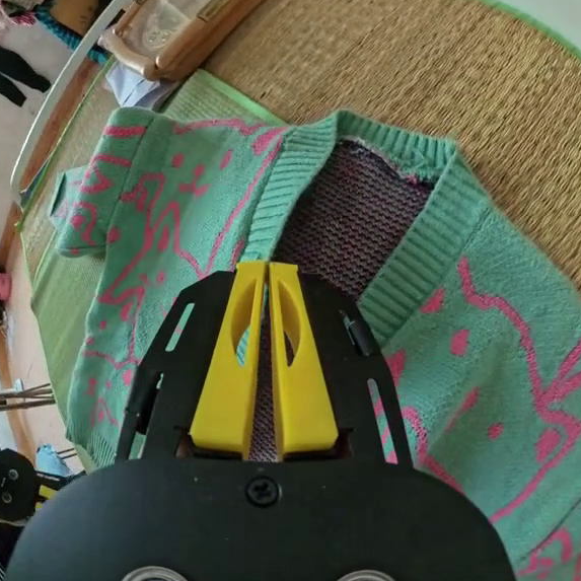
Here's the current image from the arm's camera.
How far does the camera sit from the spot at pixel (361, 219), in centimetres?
Looking through the camera, the spot at pixel (361, 219) is about 17.2 centimetres away.
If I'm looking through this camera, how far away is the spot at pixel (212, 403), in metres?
Measured from the camera, the spot at pixel (212, 403) is 0.066 metres away.
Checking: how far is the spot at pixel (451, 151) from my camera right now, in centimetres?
The spot at pixel (451, 151) lies at roughly 14.8 centimetres from the camera.
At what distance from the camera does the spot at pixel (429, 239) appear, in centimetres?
The distance from the camera to the spot at pixel (429, 239) is 15.2 centimetres.
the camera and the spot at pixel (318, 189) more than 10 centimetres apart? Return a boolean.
True
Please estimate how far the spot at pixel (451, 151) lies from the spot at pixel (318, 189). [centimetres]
distance from the spot at pixel (451, 151) to the spot at pixel (318, 189) is roughly 9.0 centimetres
